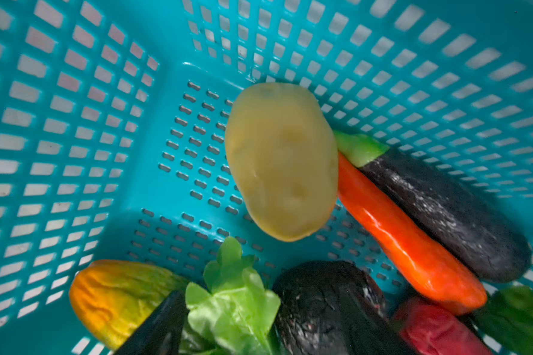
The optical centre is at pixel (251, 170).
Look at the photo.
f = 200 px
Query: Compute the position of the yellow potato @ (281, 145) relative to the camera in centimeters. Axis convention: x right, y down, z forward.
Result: (1.2, -1.8, 10.5)
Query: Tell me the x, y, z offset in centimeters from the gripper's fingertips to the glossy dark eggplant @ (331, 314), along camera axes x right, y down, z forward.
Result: (4.3, 2.1, 2.5)
